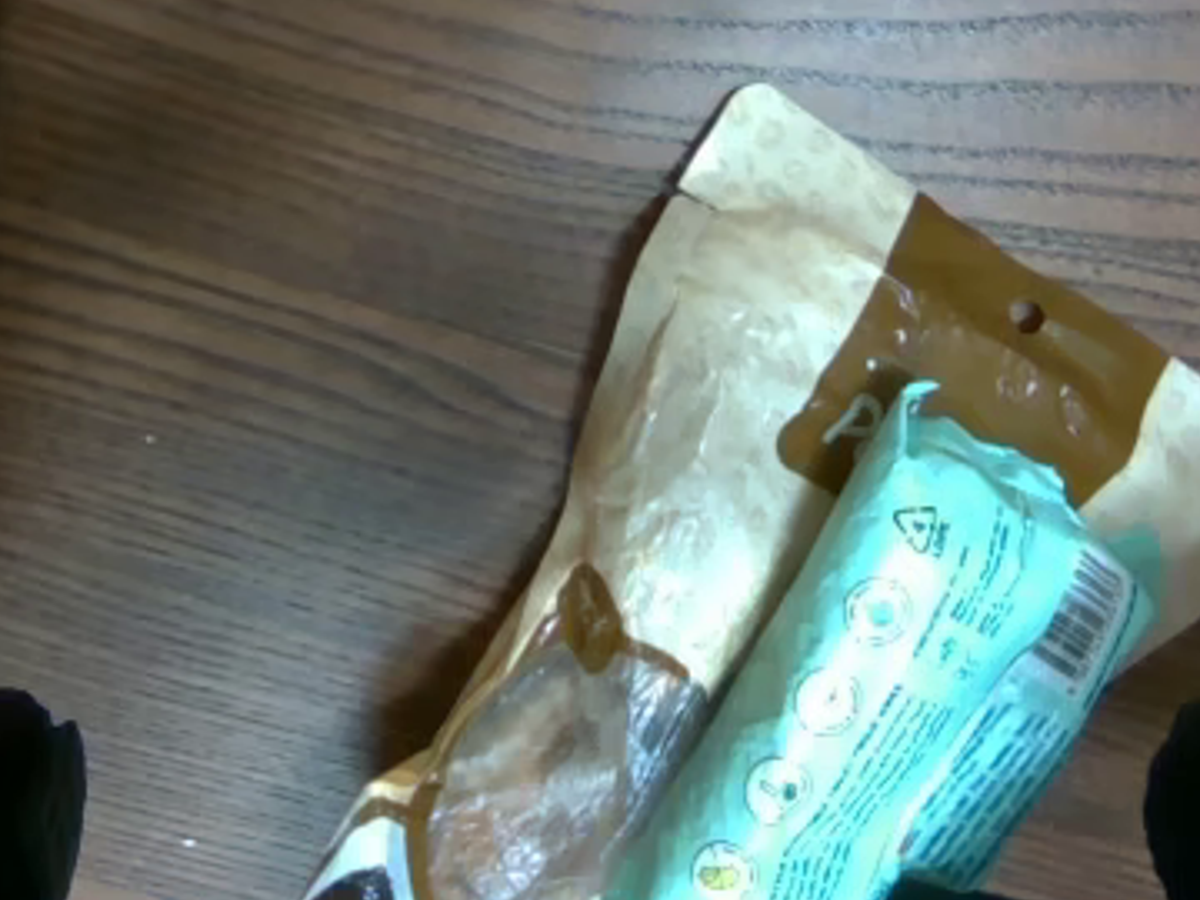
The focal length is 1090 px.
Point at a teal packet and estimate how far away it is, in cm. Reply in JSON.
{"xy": [955, 631], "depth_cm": 20.0}
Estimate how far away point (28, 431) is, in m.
0.235
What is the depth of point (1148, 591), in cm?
24.2
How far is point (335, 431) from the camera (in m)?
0.237
